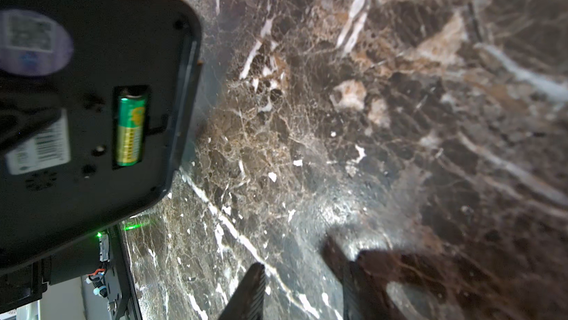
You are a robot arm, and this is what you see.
The remaining forward travel before the fingers are even with the green battery seen at (131,103) is 5.1 cm.
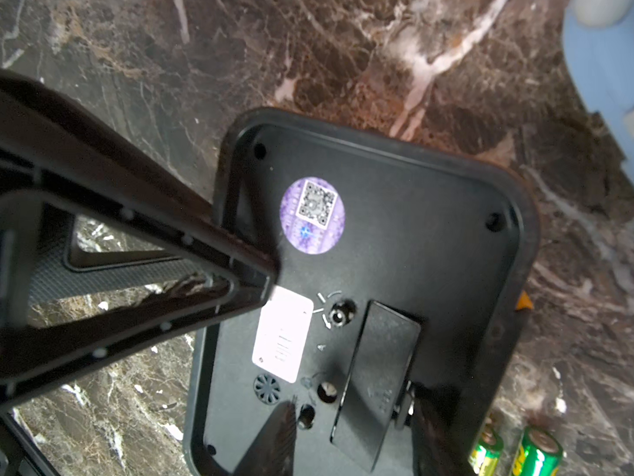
The remaining forward travel before the fingers are even with the purple sticker seen at (312,216) is 2.6 cm.
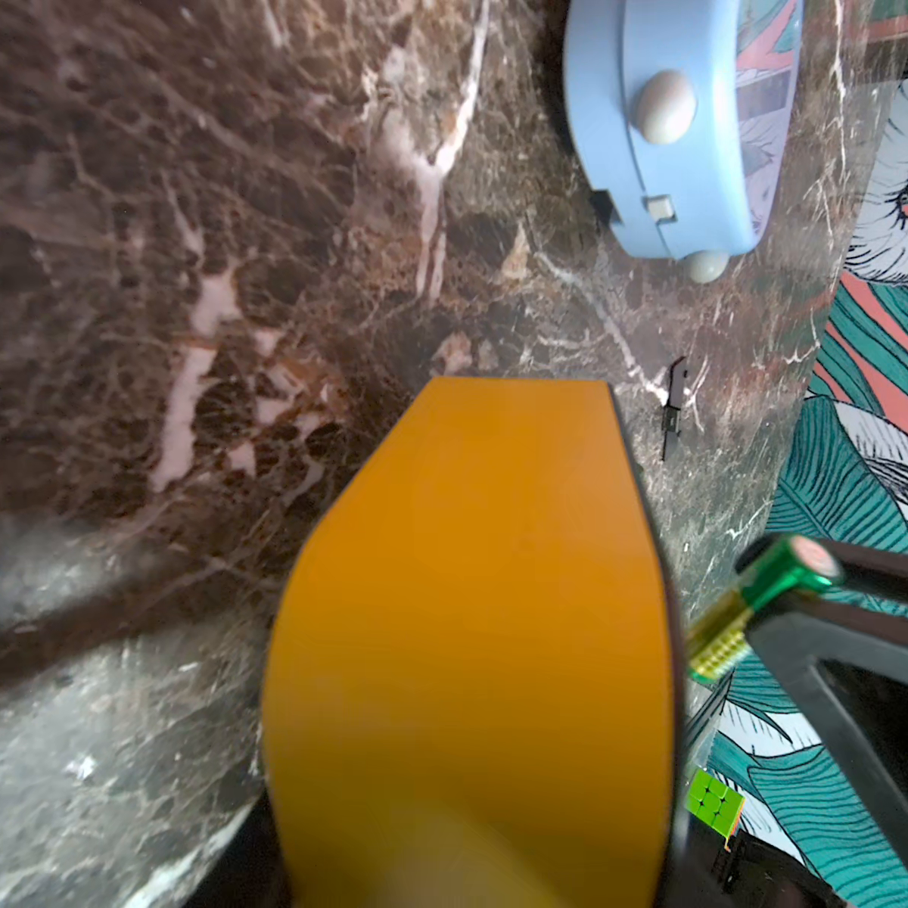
The remaining forward travel before the fingers are even with the light-blue gadget seen at (677,70) is 7.4 cm.
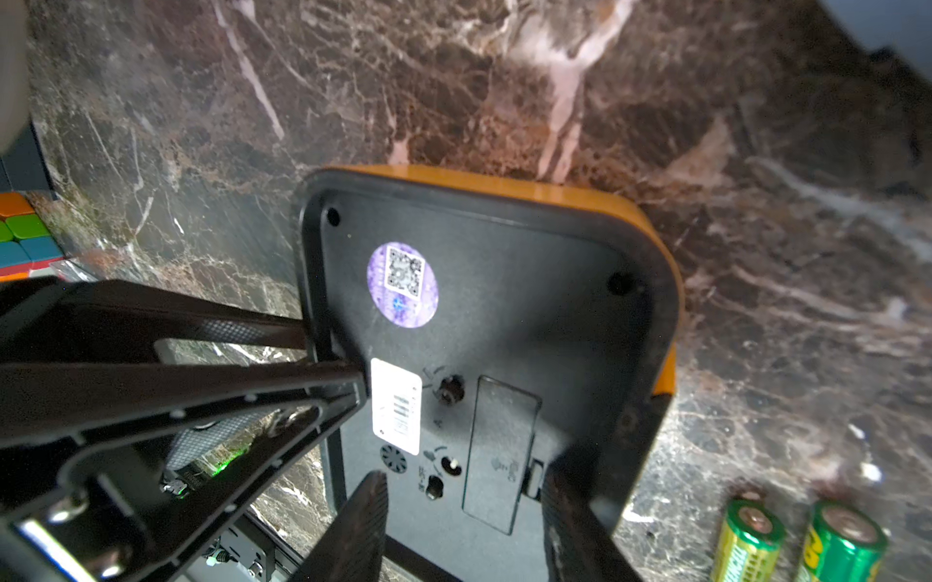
The remaining forward travel before the fingers are even with the purple sticker seen at (399,273) is 2.0 cm.
